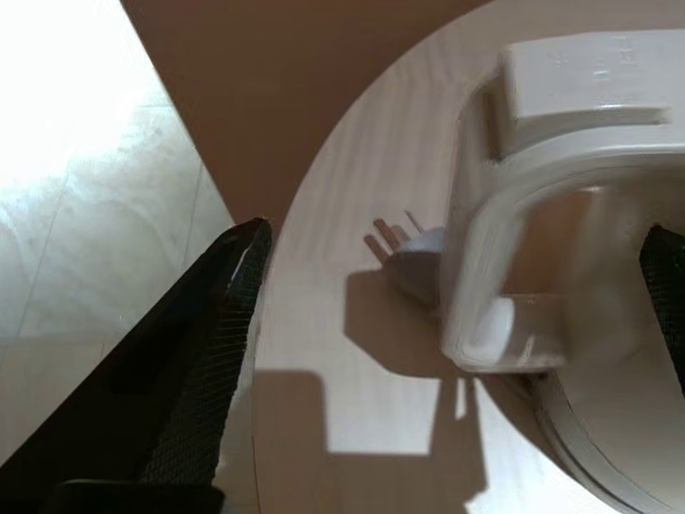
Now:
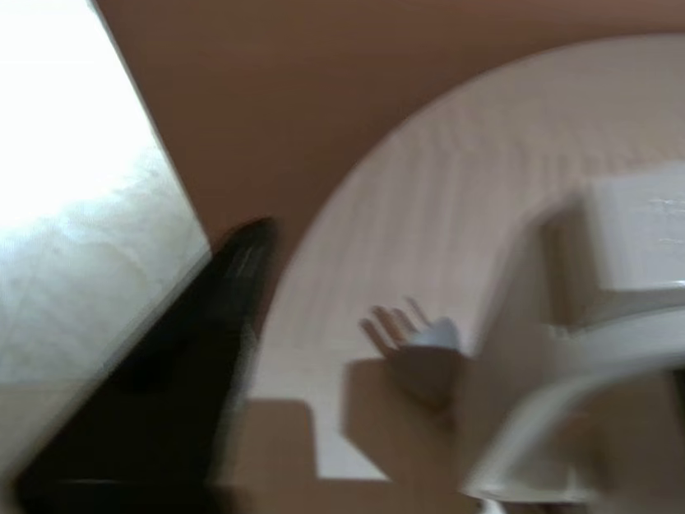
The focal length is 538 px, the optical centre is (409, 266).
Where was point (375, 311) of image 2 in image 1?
[375, 223]
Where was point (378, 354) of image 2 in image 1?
[378, 263]
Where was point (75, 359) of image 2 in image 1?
[95, 313]
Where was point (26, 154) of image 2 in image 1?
[31, 115]
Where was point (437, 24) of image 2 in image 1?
out of view
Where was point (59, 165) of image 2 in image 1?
[64, 125]
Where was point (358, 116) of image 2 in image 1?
[355, 56]
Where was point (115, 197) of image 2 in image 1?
[122, 155]
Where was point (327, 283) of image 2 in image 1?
[331, 204]
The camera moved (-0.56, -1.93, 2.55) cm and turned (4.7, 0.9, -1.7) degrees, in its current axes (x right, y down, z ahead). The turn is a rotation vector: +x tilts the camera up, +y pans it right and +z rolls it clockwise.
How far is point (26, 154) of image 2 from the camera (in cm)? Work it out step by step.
In image 1: (31, 115)
Lens distortion: small
With the camera's turn undone = (31, 115) rotated by (-4.7, -0.9, 1.7) degrees = (30, 149)
Parallax in y = 149 - 154 = -5 px, too small to triangulate
Estimated depth: about 151.3 cm
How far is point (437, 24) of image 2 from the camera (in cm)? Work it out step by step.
In image 1: out of view, so can't triangulate
Estimated depth: about 39.0 cm
